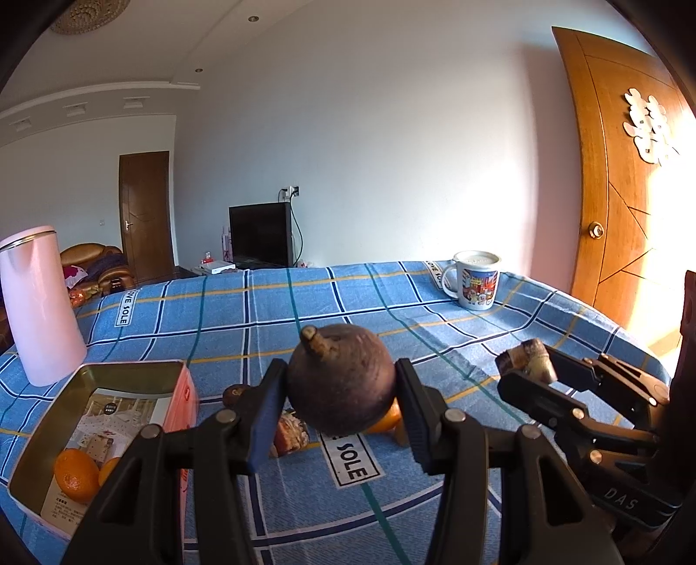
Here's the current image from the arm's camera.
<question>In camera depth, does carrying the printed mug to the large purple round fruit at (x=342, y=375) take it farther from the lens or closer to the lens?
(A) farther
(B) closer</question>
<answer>(B)</answer>
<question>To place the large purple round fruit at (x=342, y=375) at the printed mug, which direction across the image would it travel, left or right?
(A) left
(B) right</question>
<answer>(B)</answer>
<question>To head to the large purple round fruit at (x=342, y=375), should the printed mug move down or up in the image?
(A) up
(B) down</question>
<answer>(B)</answer>
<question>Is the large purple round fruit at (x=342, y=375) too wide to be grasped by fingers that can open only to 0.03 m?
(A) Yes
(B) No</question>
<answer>(A)</answer>
